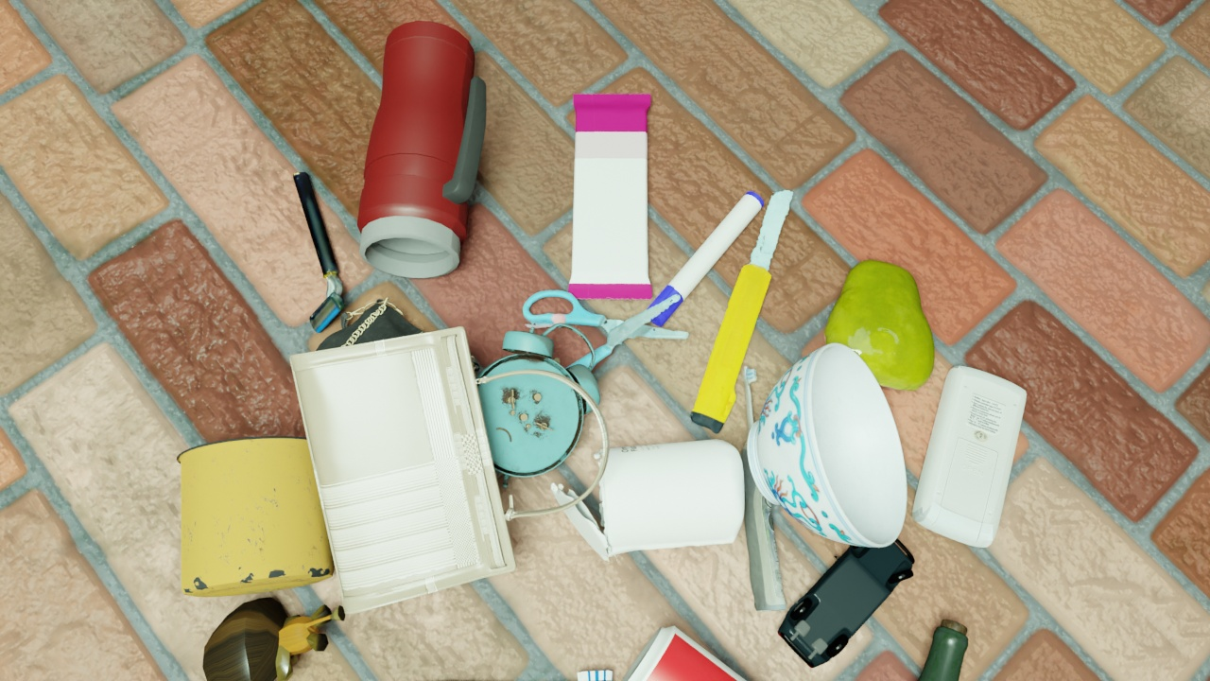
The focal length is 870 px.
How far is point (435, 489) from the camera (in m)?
0.548
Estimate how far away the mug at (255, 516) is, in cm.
60.2
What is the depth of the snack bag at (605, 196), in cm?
73.7
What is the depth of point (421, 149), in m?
0.658
